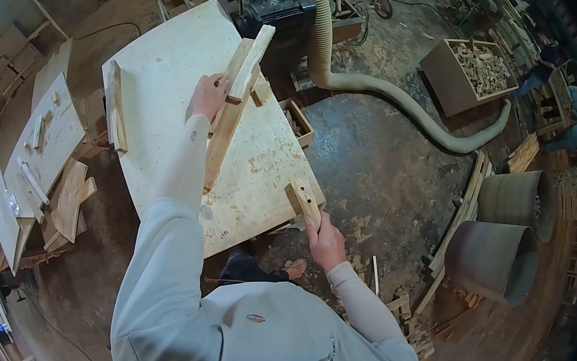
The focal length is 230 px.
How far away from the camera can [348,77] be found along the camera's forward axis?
1504 millimetres

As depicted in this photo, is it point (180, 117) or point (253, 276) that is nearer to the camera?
point (180, 117)

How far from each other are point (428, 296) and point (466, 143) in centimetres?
143.5

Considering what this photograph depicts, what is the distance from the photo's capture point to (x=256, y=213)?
1.917 feet

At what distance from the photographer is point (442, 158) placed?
165.0 cm

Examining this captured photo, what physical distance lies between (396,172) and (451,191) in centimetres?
62.5

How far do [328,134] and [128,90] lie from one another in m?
1.302

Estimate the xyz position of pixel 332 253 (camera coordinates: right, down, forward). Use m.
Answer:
(0.107, 0.172, 0.515)

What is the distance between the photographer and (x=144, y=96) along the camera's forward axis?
57.9 cm

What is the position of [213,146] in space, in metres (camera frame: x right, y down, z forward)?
(-0.195, -0.091, 0.568)

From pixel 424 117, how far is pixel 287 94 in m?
1.186

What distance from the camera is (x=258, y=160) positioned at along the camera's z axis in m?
0.592

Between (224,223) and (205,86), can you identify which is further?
(224,223)

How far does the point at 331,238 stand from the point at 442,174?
5.567ft

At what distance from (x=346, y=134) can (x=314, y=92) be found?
387mm

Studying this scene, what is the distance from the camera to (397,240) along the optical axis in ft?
5.094

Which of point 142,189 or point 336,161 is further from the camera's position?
point 336,161

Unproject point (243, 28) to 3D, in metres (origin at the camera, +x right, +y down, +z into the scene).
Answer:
(-0.157, -0.588, 0.720)

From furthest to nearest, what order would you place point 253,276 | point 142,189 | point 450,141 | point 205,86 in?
point 450,141 → point 253,276 → point 142,189 → point 205,86

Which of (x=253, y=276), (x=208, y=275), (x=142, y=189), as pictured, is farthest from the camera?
(x=208, y=275)

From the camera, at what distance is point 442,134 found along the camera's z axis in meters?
1.647

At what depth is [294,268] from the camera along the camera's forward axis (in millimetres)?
1463

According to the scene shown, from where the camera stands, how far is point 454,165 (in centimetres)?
166.5
